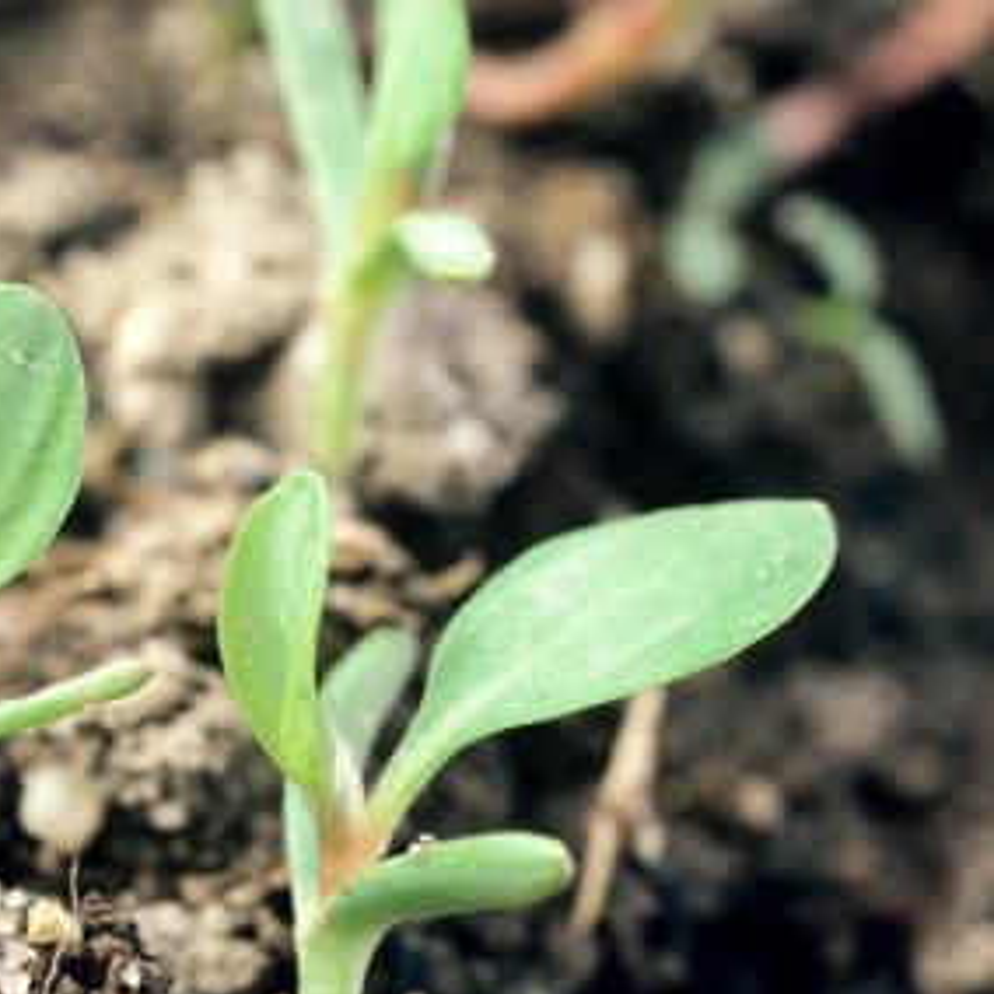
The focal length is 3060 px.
Looking at the pointed green leaf located at column 607, row 624, how wide is it? A rough figure will do. Say it as you would aloud.
Answer:
seven millimetres
Measure longest side of the pointed green leaf located at column 607, row 624. A rough figure will do. Say it as you would aloud.
Answer:
twenty-two millimetres
Can you tell me which is farther away, the pointed green leaf located at column 607, row 624 or the twig located at column 617, row 806?
Answer:
the twig
